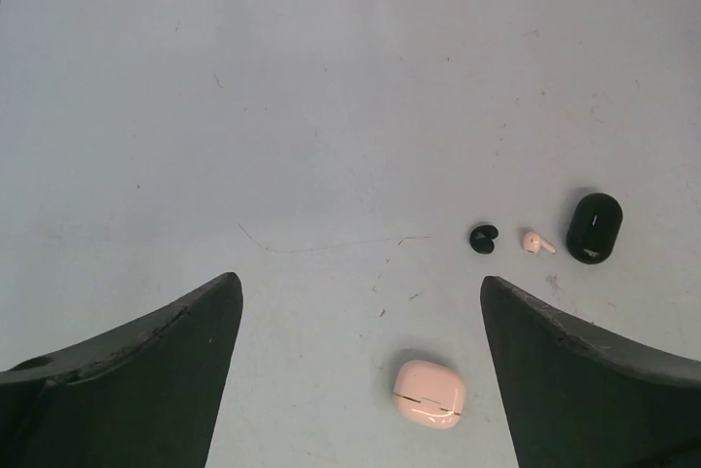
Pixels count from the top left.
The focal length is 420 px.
Hit the whitish bud at pixel (537, 244) sideways toward the nearest side edge of the frame. Which way is that, right or left?
right

If you cut the picture in two and binned the half with the black case at pixel (595, 228), which half, left or right, did you bin?
right

Hit the whitish bud at pixel (537, 244) sideways toward the farthest side edge of the frame. Which way is that, left or right?
left

